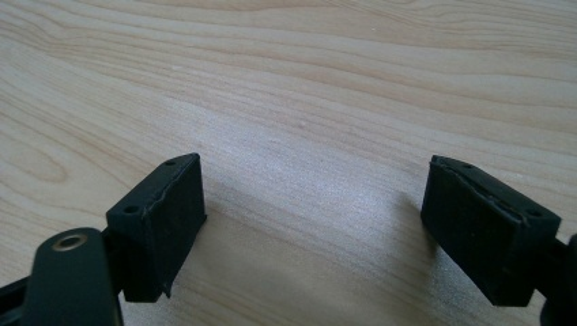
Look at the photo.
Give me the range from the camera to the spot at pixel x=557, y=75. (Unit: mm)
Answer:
133 millimetres.
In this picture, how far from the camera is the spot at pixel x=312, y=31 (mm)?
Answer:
145 millimetres.
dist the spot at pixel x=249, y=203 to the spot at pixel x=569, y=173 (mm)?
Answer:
120 millimetres.
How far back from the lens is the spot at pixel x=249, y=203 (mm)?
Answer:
105 millimetres.
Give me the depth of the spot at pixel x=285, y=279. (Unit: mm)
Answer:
94 millimetres.
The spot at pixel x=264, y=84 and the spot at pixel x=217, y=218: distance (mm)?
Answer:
62 millimetres.
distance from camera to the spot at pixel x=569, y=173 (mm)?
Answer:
111 millimetres.
